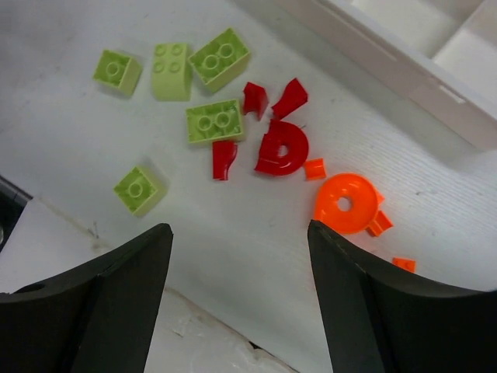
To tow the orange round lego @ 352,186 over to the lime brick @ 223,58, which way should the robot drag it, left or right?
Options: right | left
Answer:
left
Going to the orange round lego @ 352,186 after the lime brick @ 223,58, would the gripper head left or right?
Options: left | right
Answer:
right
